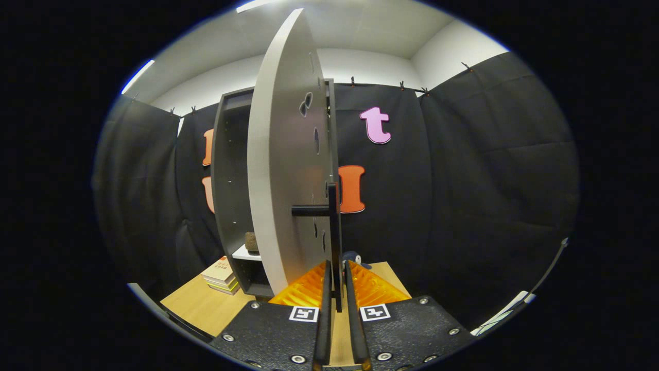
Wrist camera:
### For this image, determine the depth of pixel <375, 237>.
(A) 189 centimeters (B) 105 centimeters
(B)

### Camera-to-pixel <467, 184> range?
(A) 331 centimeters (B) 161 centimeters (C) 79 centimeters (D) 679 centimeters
(C)

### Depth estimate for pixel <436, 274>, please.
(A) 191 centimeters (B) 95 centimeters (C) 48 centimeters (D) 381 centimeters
(B)

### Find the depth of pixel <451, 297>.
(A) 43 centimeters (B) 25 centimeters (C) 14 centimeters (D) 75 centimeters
(D)

